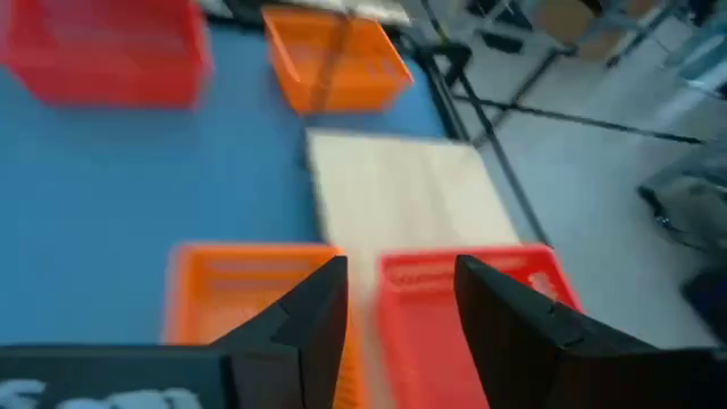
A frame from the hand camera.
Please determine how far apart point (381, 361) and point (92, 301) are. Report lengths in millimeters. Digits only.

199

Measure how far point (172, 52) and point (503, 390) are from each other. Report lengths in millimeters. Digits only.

440

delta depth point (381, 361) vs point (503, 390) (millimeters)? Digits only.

173

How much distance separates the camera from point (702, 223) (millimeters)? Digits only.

2140

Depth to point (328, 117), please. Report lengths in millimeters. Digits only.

425

